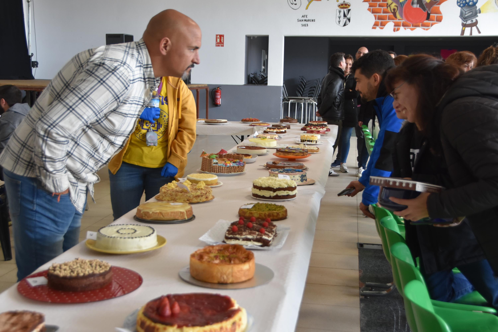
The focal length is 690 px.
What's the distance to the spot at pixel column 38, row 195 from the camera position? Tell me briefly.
It's 2.82m away.
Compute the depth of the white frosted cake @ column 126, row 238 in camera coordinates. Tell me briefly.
The white frosted cake @ column 126, row 238 sits about 2.57m away.
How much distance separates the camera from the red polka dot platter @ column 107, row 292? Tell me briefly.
It's roughly 2.26m from the lens.
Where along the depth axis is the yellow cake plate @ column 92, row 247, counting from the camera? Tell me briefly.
Estimated at 2.59m.
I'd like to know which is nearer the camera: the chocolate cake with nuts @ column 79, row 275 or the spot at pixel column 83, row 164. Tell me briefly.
The closer one is the chocolate cake with nuts @ column 79, row 275.
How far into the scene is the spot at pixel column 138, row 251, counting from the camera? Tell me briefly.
Its depth is about 2.56m.
